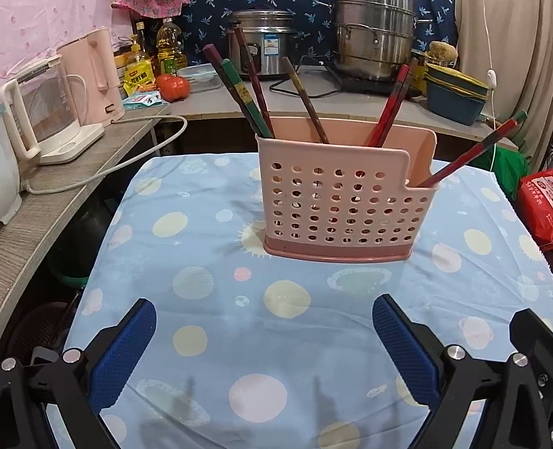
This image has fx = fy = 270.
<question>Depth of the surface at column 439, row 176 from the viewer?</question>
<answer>Approximately 0.219 m.</answer>
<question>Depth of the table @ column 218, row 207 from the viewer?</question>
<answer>Approximately 0.381 m.</answer>
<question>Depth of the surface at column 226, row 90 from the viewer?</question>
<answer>Approximately 0.748 m.</answer>
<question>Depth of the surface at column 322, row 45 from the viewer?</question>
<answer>Approximately 0.972 m.</answer>
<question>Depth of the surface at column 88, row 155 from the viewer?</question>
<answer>Approximately 0.409 m.</answer>
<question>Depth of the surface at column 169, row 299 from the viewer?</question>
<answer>Approximately 0.268 m.</answer>
